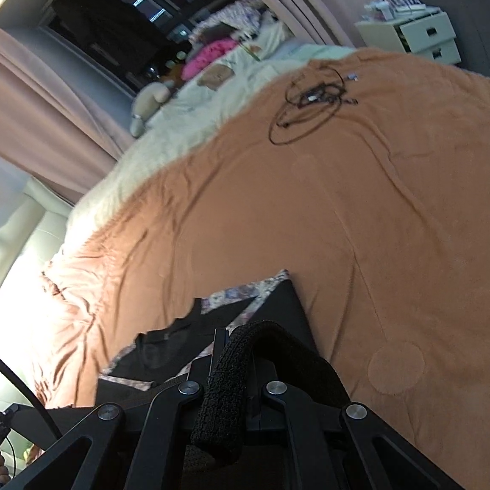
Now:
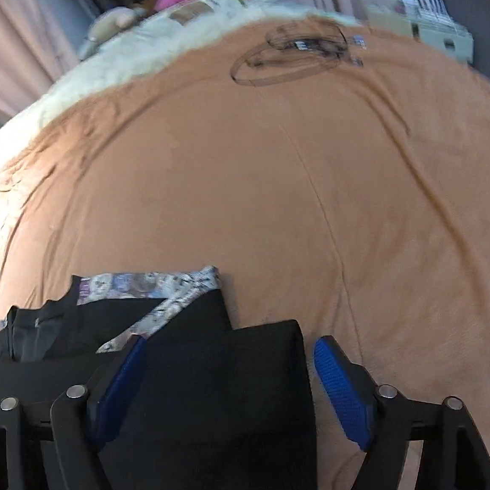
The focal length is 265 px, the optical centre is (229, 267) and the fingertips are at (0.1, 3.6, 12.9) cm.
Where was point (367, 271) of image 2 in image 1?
[368, 251]
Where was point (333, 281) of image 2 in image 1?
[349, 261]
